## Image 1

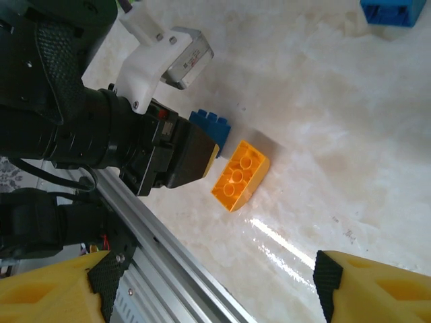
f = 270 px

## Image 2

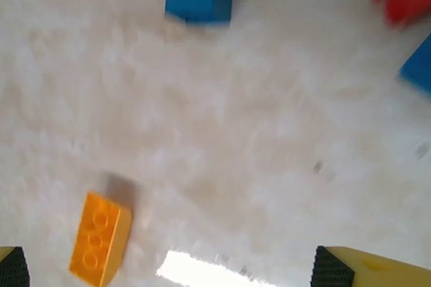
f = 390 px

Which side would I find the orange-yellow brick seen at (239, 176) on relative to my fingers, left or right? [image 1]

right

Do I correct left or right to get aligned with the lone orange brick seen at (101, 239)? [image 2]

left

